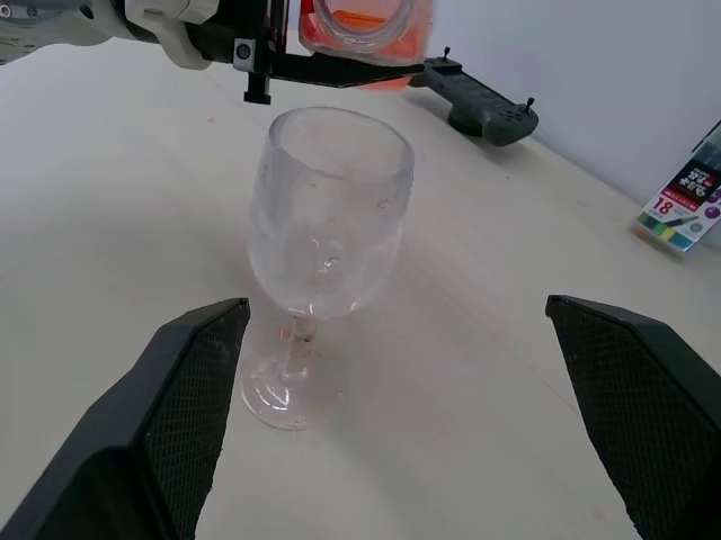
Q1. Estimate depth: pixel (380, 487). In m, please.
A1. 0.248 metres

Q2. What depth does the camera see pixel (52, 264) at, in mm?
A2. 307 millimetres

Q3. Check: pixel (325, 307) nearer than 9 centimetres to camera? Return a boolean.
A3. False

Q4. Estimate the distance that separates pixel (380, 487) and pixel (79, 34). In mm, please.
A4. 277 millimetres

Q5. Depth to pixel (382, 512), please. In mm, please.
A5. 239 millimetres

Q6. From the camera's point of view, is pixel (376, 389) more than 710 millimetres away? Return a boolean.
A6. False

